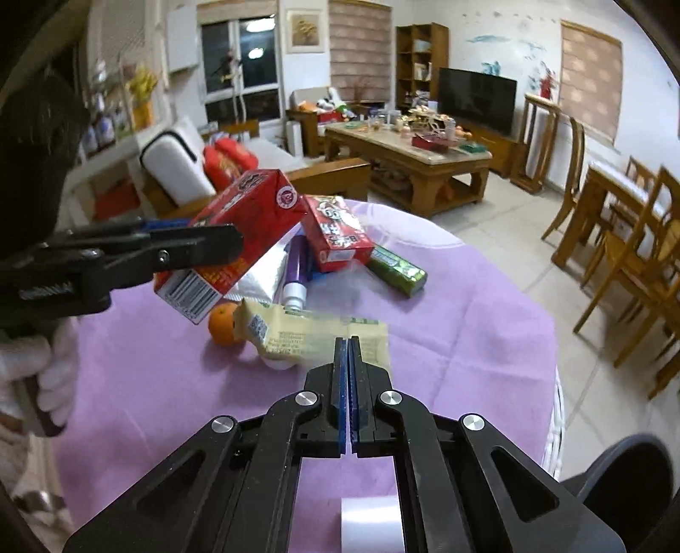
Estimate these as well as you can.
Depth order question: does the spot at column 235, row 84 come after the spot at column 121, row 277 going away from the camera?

yep

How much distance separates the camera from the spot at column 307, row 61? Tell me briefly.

About 2.445 m from the camera.

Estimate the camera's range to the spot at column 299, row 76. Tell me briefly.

Looks like 2.550 m.

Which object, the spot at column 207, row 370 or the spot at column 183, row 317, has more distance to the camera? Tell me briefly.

The more distant is the spot at column 183, row 317.

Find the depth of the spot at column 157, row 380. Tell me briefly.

It's about 0.179 m away.

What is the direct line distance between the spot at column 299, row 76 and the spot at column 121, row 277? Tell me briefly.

About 3.682 m apart.

